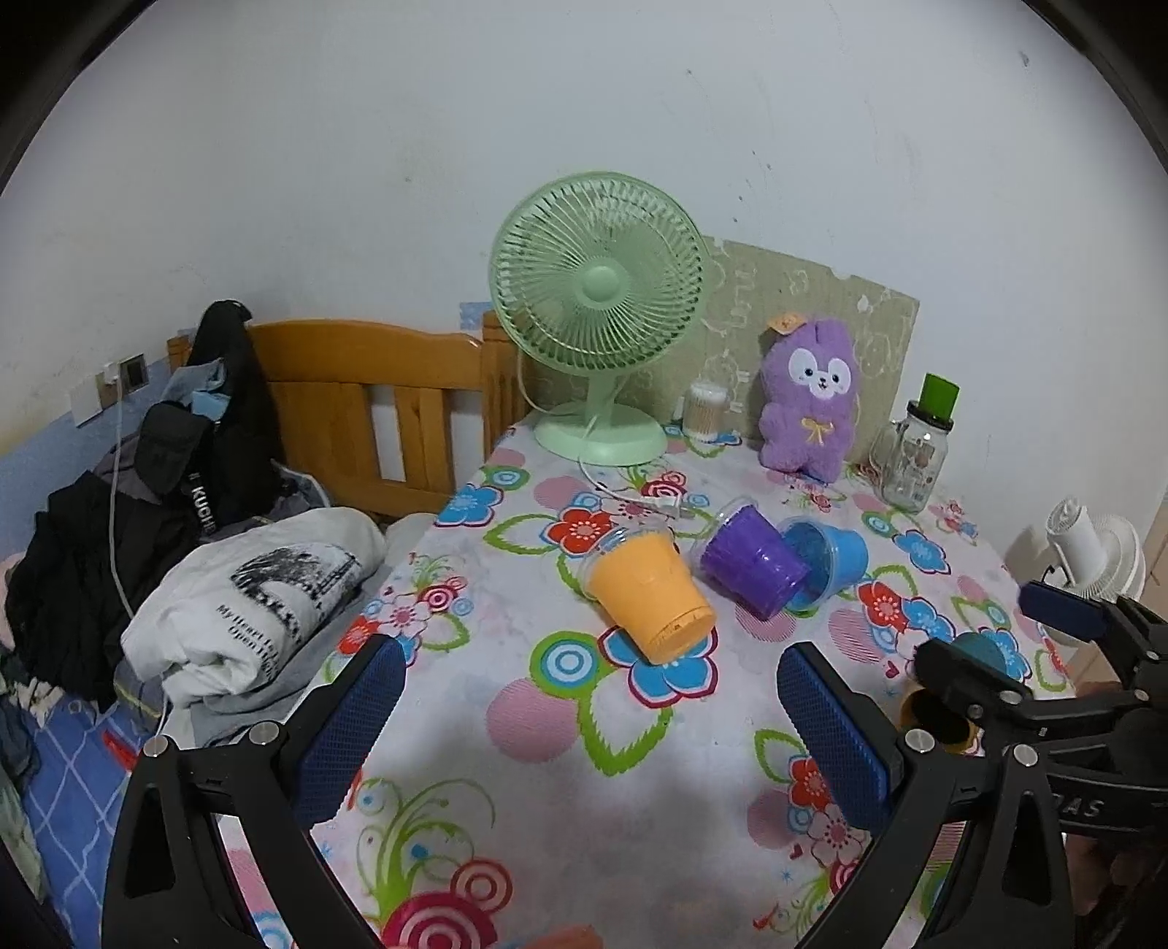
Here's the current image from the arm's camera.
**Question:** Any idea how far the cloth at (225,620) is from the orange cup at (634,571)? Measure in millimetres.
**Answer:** I'd say 392 mm.

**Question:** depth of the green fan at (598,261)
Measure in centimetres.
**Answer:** Estimated at 36.8 cm.

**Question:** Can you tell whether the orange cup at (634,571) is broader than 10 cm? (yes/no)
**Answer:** No.

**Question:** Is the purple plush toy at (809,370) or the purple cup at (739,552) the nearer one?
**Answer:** It looks like the purple cup is nearer.

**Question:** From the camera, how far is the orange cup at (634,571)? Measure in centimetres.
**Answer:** Depth: 28.5 cm.

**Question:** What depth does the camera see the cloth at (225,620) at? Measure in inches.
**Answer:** The cloth at (225,620) sits about 12.7 in away.

